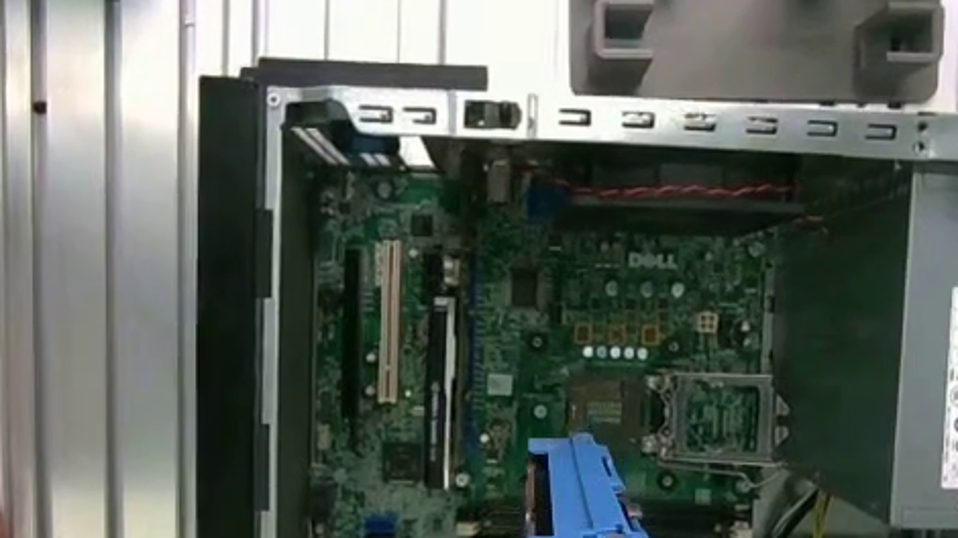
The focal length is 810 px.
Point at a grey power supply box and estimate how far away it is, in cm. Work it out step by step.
Pixel: (940, 347)
Endpoints: (936, 529), (941, 170)
Size in the image = √((941 − 936)² + (529 − 170)²) = 359 px
Physical size ≈ 13.7 cm
Depth = focal length × physical size / size in the image = 810 × 13.7 / 359 = 30.9 cm
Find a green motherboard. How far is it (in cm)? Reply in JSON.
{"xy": [488, 327], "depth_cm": 43.9}
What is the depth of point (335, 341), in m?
0.435
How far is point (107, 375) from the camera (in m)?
0.452
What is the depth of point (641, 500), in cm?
45.0
